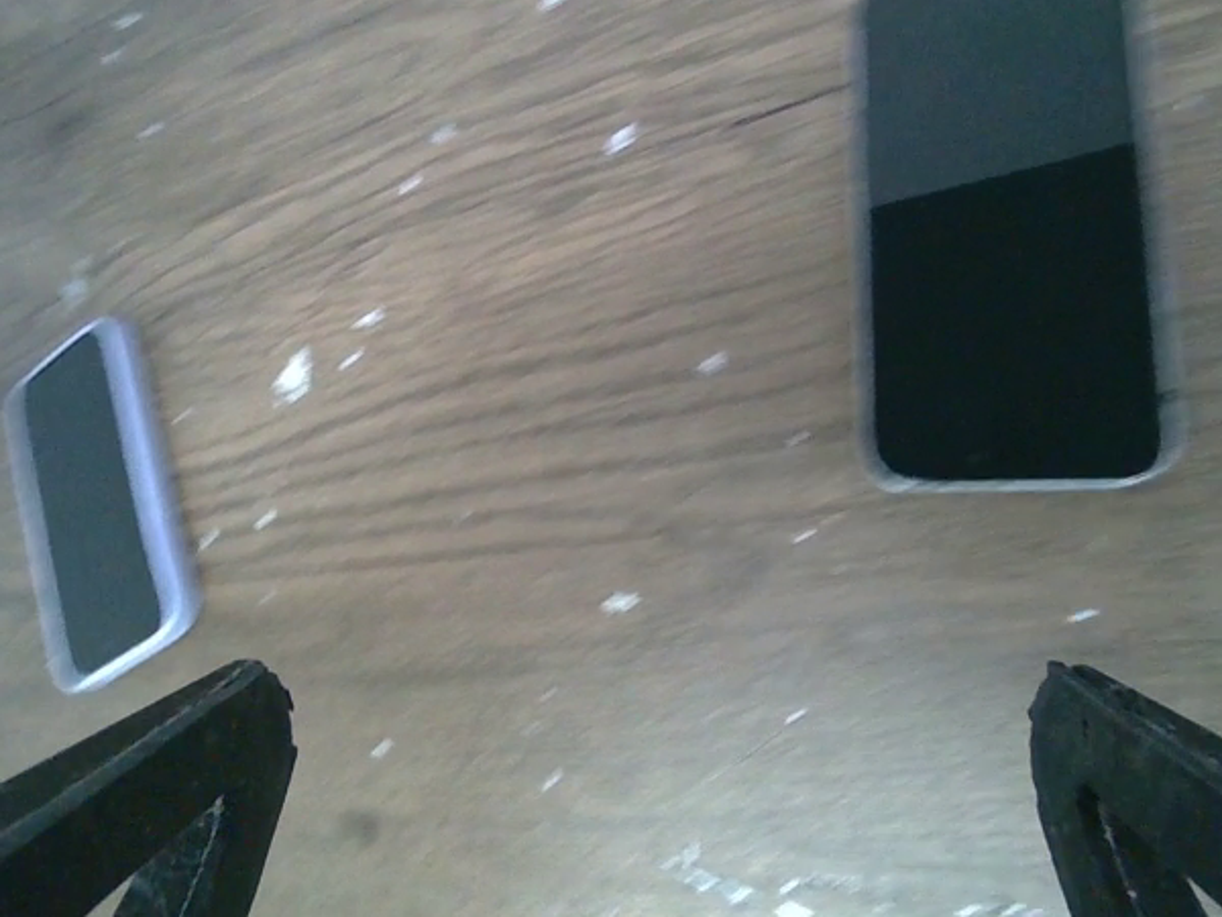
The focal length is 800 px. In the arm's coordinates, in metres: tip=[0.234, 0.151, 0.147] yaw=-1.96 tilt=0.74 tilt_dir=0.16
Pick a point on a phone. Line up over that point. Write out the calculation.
Phone: pixel (96, 504)
Going straight down, the gripper lands at: (873, 634)
Gap right in the picture ≈ -0.321 m
Gap up in the picture ≈ 0.045 m
Picture right, in the arm's axes = (cos(yaw), sin(yaw)) = (cos(-1.96), sin(-1.96)) = (-0.379, -0.925)
Picture up, in the arm's axes = (-sin(yaw), cos(yaw)) = (0.925, -0.379)
Move = gap right · picture right + gap up · picture up = -0.321 · (-0.379, -0.925) + 0.045 · (0.925, -0.379) = (0.163, 0.280) m
Goal = tip + move = (0.234, 0.151) + (0.163, 0.280) = (0.397, 0.431) m
Distance to move = √(0.163² + 0.280²) = 0.324 m
Lined up before moving (within 0.02 m)? 0.324 ≥ 0.02, so no
